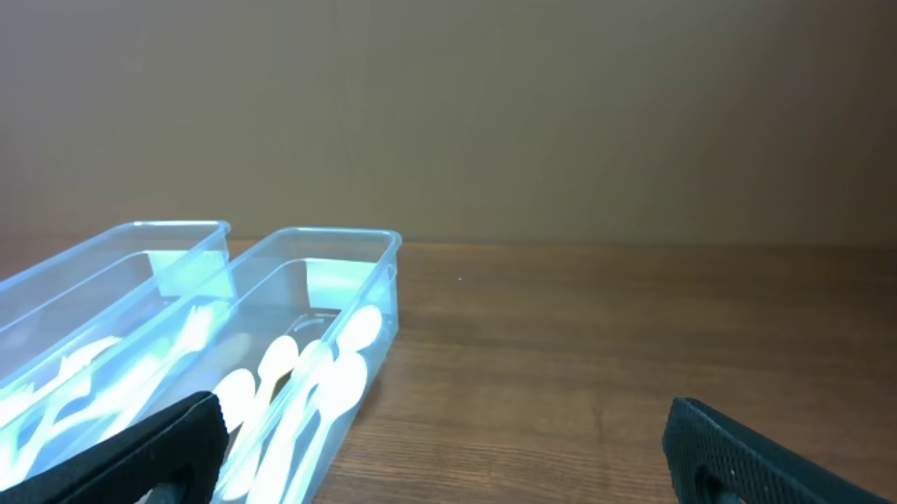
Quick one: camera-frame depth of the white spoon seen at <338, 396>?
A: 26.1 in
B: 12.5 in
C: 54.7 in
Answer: B
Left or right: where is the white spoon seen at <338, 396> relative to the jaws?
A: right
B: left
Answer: B
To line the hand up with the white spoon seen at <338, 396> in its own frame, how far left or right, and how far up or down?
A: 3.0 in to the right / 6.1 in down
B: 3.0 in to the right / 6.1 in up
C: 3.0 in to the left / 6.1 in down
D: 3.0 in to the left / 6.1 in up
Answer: C
